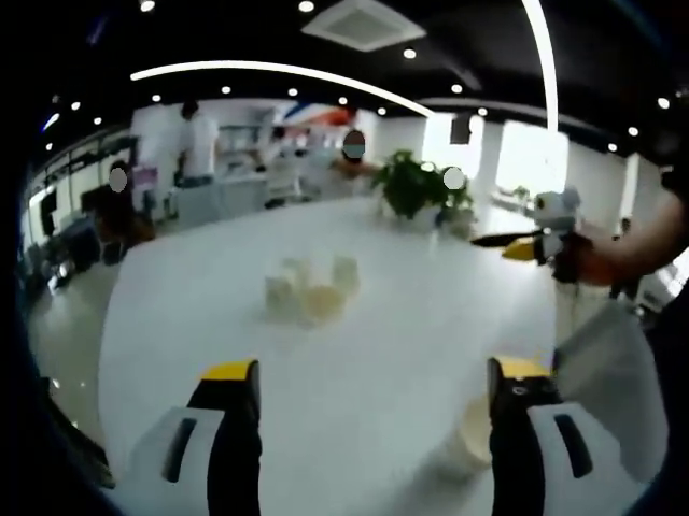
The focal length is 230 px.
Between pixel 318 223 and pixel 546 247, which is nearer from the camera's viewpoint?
pixel 546 247

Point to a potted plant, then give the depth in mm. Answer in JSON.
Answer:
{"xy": [415, 188], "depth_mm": 760}

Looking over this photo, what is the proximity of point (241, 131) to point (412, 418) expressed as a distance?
17.441 ft

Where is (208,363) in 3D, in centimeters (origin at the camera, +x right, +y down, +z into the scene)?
(-23.4, 14.6, 25.2)

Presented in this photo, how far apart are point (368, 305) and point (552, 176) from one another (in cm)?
549.9

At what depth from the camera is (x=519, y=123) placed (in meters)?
3.637

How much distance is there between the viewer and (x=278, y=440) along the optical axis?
18.1 centimetres

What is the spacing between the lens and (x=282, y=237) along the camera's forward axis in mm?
719

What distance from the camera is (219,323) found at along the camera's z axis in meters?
0.332

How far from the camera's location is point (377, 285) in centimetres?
49.6

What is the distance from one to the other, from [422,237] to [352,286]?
0.459 meters

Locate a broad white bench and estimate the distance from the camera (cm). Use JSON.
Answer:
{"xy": [355, 355], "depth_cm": 31.6}

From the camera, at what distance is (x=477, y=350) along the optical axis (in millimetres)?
327

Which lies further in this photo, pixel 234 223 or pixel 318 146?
pixel 318 146

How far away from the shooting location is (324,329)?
1.179ft

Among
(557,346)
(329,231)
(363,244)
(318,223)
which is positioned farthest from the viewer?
(318,223)

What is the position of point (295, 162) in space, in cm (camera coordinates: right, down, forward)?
(-93.1, -130.2, 263.5)

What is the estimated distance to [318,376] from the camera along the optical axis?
0.897 feet

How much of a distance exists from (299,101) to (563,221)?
588.9 centimetres
